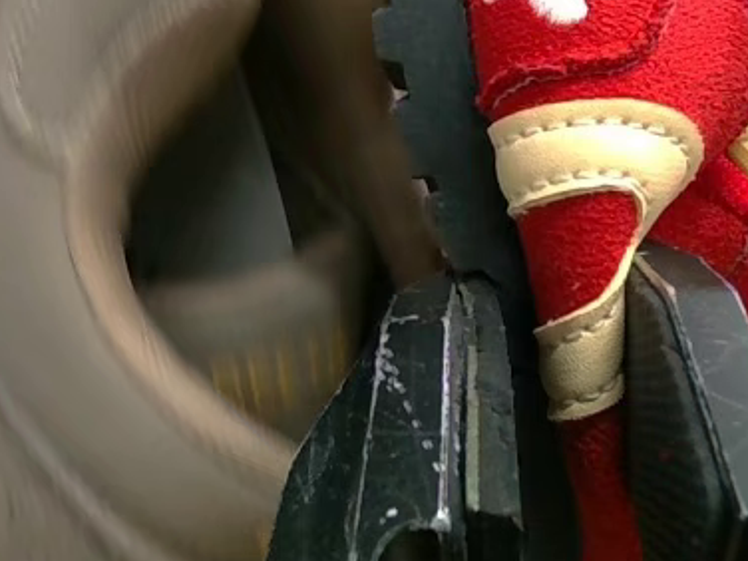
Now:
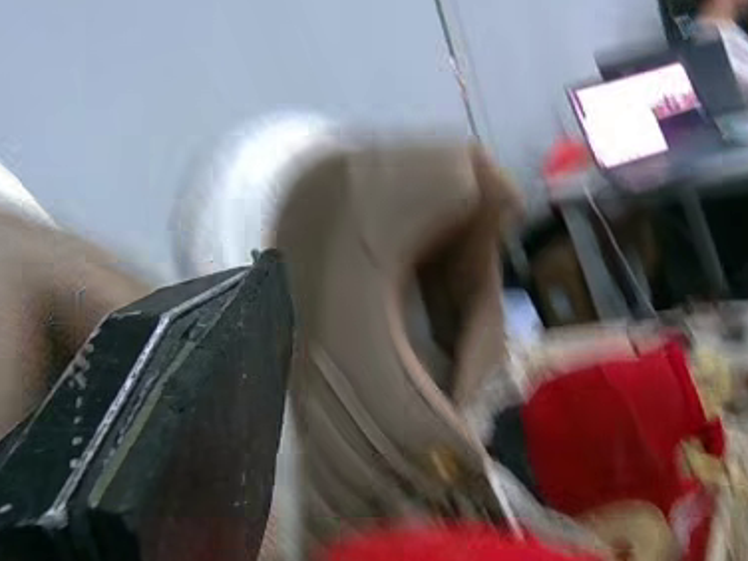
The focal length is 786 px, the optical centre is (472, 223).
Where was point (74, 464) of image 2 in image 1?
on the gripper
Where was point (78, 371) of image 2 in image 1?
on the gripper
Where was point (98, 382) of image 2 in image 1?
on the gripper
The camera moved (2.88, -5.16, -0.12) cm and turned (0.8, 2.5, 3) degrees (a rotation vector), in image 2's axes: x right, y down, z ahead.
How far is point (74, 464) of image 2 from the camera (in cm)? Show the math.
In image 1: it moves with the camera, so can't triangulate
Depth by eye ≈ 5.8 cm
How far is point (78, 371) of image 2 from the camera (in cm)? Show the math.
In image 1: it moves with the camera, so can't triangulate
Depth by eye ≈ 6.7 cm
